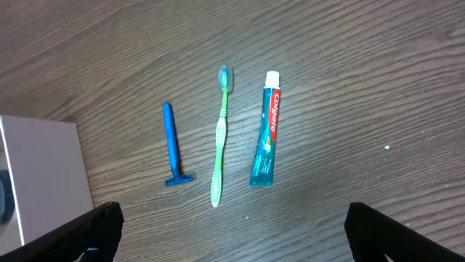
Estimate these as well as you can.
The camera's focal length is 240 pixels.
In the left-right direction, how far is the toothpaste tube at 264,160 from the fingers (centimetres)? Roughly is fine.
The lateral move that lines the hand up with the toothpaste tube at 264,160 is 4 centimetres right.
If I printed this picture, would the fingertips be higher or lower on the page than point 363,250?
In the picture, the fingertips appear higher than point 363,250.
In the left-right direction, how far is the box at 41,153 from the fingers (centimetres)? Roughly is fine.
The lateral move that lines the hand up with the box at 41,153 is 24 centimetres left.
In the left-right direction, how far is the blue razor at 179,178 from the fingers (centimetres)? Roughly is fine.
The lateral move that lines the hand up with the blue razor at 179,178 is 7 centimetres left.
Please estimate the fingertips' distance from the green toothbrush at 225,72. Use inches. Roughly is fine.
The green toothbrush at 225,72 lies roughly 9 inches from the fingertips.
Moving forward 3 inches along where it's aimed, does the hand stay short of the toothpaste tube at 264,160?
Yep
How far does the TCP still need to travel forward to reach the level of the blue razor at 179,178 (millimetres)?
The approach-axis offset between the TCP and the blue razor at 179,178 is 191 millimetres.
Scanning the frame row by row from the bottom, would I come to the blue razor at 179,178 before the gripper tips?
Nope.
